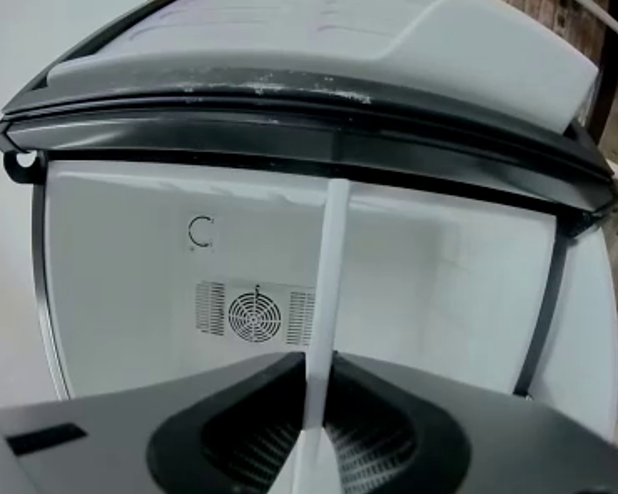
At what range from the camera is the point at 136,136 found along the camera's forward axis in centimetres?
11.2

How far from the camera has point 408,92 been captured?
102 millimetres

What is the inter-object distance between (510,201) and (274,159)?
0.163 metres

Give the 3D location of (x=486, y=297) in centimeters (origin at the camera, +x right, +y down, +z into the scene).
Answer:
(17.4, 5.2, 21.6)

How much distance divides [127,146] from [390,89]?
0.143 meters

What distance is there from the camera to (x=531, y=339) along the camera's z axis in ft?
0.545

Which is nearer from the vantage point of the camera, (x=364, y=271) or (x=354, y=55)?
(x=354, y=55)

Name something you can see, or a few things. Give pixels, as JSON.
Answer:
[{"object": "shelf", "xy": [326, 281]}]

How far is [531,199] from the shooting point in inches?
5.73

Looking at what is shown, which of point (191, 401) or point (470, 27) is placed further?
point (470, 27)

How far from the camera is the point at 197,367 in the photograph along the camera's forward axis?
39.6cm

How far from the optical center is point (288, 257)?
1.198 feet

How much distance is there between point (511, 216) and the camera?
15.5cm

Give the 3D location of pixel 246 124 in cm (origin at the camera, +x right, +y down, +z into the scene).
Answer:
(-2.9, -5.5, 10.5)

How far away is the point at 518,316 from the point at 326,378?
0.608 ft

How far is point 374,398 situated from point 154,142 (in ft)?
0.499

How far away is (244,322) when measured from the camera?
0.380 metres

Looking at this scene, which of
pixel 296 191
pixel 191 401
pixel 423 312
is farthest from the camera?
pixel 423 312
